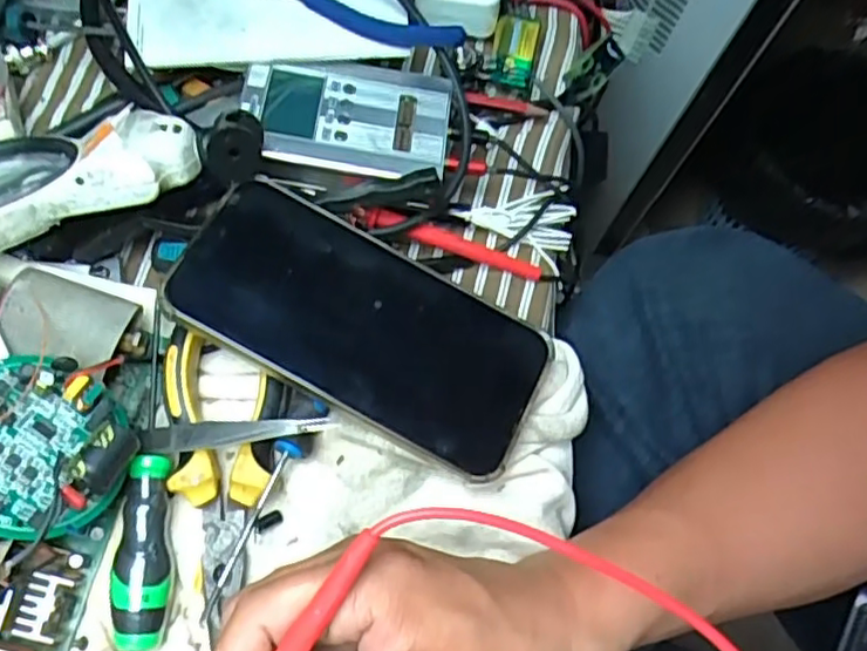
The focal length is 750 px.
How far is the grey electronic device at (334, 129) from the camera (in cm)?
37.1
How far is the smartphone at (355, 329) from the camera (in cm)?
32.7
